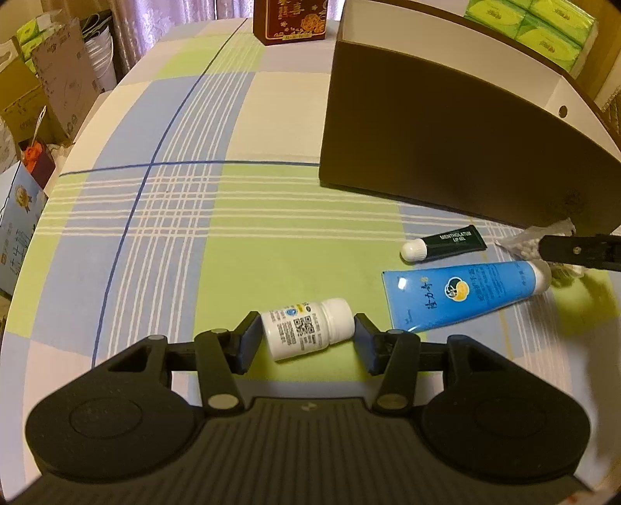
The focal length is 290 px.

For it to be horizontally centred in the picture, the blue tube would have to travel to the left.
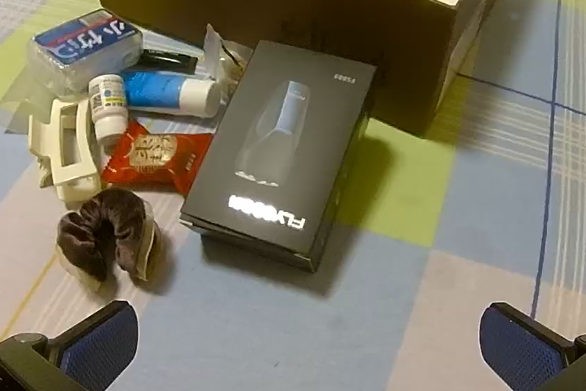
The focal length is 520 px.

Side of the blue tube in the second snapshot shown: left.
